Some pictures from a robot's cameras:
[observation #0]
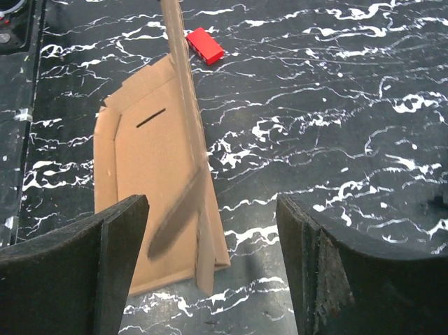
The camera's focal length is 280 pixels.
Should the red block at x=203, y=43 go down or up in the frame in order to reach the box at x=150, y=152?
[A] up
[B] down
B
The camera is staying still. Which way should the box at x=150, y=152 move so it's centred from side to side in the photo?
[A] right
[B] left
A
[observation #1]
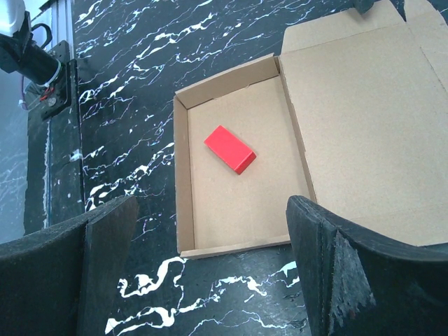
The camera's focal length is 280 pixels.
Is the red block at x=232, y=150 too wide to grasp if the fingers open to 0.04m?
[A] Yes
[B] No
B
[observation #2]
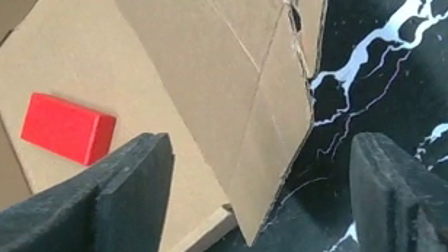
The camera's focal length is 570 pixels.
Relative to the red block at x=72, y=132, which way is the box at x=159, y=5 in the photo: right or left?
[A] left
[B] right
B
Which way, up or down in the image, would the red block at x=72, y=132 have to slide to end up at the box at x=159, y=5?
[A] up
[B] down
A
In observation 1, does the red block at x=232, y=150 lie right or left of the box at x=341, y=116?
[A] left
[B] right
A
